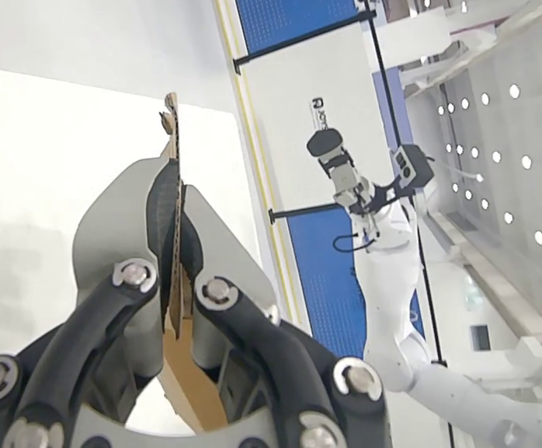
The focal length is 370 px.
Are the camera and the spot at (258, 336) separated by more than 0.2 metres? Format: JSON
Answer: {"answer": false}
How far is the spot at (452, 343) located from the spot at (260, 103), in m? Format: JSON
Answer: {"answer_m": 4.71}
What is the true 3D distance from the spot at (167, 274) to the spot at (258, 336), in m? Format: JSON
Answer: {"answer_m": 0.04}
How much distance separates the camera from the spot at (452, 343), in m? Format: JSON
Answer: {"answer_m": 6.10}
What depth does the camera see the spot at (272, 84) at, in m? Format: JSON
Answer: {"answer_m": 3.29}
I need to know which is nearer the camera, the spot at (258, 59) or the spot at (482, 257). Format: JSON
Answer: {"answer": "spot at (258, 59)"}
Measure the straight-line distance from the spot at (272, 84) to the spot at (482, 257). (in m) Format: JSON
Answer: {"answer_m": 5.02}
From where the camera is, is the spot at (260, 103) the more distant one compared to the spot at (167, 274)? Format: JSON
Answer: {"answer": true}
